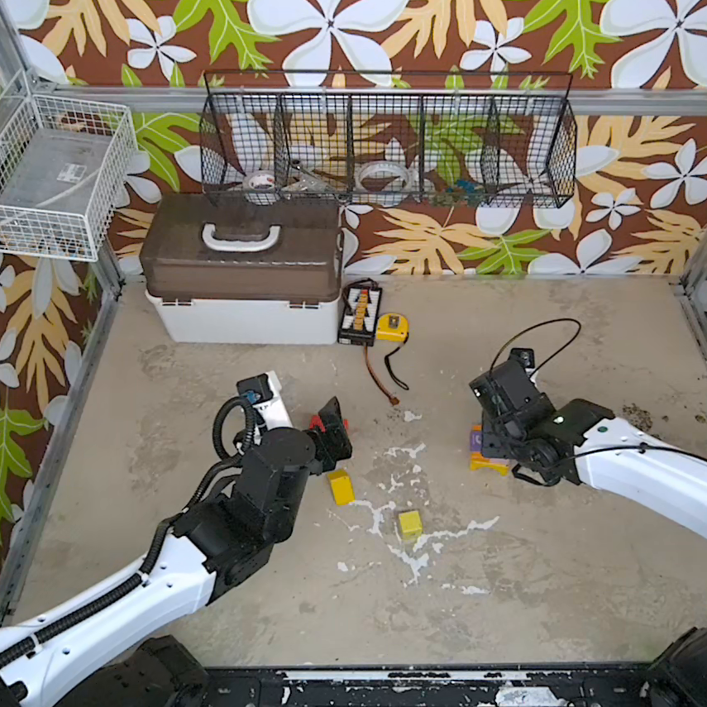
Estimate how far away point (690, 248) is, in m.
1.214
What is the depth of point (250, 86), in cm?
94.0
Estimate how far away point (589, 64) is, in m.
0.921
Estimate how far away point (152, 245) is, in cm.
97.4
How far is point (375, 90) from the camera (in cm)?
93.9
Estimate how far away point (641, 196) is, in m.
1.121
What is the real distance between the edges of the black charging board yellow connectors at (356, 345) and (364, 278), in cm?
15.6
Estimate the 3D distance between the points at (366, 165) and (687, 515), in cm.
70.6
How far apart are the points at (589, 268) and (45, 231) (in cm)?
99.9
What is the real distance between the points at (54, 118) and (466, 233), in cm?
73.8
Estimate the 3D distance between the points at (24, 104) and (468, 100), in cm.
66.6
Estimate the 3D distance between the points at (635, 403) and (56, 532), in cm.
95.6
